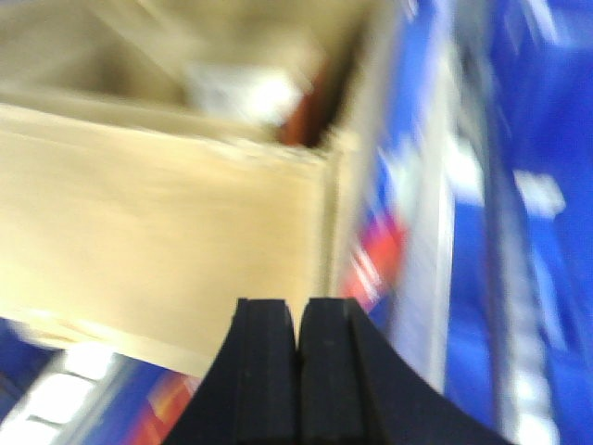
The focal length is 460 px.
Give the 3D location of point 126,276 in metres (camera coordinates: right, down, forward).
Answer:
(-0.094, 0.039, 0.256)

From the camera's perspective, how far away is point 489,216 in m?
0.494

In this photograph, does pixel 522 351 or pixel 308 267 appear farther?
pixel 522 351

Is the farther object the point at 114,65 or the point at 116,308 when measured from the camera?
the point at 114,65

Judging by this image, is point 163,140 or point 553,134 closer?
point 163,140

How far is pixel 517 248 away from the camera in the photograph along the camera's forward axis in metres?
0.453

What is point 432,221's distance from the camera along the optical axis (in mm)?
450

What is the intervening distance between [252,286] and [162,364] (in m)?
0.122

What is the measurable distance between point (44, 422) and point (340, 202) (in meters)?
0.304

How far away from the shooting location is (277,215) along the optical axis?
197mm

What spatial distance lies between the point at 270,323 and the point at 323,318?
12 mm

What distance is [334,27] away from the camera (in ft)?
1.514

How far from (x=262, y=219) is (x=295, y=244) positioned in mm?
19

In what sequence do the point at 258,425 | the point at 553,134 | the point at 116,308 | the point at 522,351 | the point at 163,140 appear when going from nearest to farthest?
the point at 258,425 → the point at 163,140 → the point at 116,308 → the point at 522,351 → the point at 553,134

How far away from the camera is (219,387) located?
78 millimetres

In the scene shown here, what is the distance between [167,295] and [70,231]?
0.200ft

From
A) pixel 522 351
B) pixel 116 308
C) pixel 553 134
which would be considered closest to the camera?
pixel 116 308

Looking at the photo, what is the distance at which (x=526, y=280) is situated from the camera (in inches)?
16.66

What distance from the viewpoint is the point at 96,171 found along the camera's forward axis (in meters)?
0.209

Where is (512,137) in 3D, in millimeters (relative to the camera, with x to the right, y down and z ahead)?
(259, -83, 549)

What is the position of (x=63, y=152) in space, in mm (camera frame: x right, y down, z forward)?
(-105, -25, 208)

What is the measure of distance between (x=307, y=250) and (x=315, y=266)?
0.013 meters

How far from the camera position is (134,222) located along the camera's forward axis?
8.80 inches
